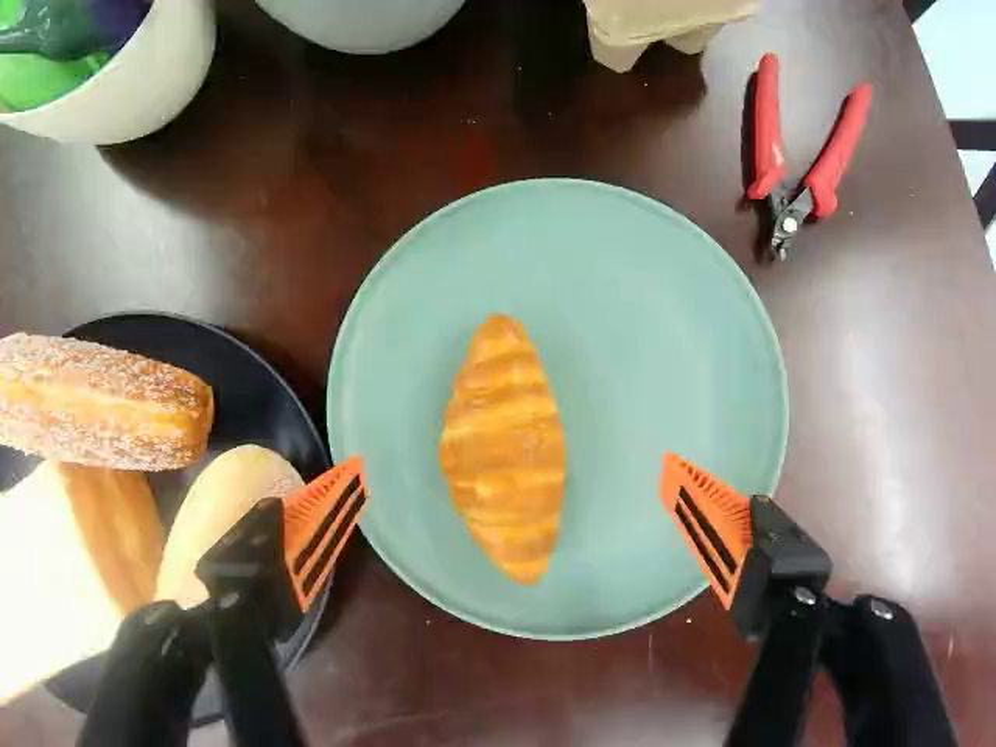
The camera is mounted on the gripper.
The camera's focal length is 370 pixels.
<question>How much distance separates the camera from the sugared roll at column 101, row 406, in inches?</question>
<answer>7.1 inches</answer>
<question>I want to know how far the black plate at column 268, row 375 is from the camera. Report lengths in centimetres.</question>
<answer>22.5 centimetres</answer>
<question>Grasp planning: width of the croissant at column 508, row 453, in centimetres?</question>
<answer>6.5 centimetres</answer>
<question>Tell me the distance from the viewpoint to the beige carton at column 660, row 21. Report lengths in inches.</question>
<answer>7.6 inches</answer>
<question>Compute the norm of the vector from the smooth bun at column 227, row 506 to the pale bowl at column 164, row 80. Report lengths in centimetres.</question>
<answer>24.8 centimetres</answer>
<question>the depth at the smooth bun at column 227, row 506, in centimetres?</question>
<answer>17.8 centimetres</answer>
